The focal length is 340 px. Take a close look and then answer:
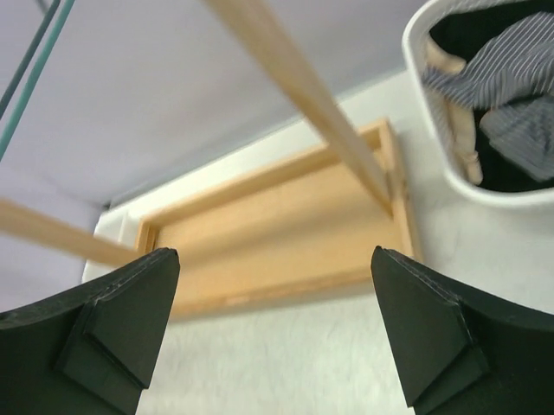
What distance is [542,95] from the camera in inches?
14.87

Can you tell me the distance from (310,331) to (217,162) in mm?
451

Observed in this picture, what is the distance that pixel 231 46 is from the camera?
0.585 m

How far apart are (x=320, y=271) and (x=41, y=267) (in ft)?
2.431

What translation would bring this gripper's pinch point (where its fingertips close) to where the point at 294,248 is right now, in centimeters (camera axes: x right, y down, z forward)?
(3.4, 4.9, 39.6)

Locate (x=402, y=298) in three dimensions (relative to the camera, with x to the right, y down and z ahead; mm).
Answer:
(42, 30, 111)

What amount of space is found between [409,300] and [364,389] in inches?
14.17

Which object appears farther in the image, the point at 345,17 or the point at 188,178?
the point at 188,178

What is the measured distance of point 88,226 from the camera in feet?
3.249

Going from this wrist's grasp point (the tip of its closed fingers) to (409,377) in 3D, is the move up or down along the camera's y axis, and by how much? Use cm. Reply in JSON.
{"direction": "down", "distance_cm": 3.5}

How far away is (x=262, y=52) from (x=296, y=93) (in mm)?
46

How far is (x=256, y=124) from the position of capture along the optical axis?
74.6 centimetres

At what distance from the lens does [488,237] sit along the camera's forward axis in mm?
396

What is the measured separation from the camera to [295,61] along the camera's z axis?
26.9 centimetres

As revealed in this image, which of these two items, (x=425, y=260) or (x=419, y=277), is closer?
(x=419, y=277)

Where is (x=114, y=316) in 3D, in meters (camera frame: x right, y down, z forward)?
(-0.043, 0.029, 0.090)

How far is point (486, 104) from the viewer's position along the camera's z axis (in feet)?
1.356

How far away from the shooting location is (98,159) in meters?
0.852

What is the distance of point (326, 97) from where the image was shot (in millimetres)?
306

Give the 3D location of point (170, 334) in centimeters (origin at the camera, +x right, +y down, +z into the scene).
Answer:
(-19.4, 23.8, 63.1)

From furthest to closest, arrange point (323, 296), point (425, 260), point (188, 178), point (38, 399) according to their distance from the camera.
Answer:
point (188, 178) → point (323, 296) → point (425, 260) → point (38, 399)

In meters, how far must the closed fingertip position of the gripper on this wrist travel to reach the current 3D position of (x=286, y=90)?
0.172

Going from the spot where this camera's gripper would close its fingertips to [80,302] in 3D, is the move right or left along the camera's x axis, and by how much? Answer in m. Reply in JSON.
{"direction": "left", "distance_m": 0.044}

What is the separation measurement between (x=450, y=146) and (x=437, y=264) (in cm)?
14.4

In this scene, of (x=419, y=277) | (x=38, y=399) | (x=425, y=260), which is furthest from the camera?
(x=425, y=260)

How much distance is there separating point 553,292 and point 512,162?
0.476ft

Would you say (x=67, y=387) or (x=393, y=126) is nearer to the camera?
(x=67, y=387)
